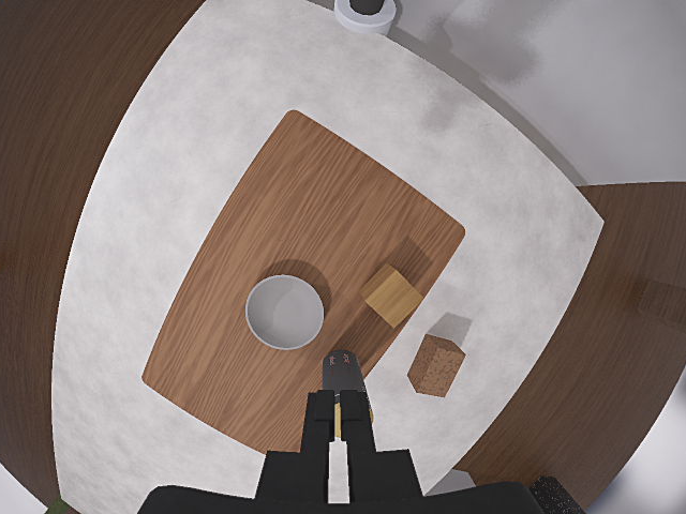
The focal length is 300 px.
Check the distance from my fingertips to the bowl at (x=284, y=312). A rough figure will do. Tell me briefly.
26 cm in a straight line.
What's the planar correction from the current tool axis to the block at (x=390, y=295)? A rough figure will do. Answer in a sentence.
Jog 6 cm right and 0 cm up.
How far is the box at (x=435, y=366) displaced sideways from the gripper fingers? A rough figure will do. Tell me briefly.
Something like 13 cm right.
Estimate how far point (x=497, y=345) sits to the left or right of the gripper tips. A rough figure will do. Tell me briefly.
Something like 26 cm right.
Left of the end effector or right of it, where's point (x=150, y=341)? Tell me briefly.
My answer: left.
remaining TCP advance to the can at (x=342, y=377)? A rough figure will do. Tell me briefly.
Close to 17 cm.
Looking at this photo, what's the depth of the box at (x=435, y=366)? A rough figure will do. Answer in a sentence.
The camera is 37 cm from the box at (x=435, y=366).
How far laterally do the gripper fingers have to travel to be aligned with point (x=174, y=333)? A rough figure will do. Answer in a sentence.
It comes to 24 cm left.
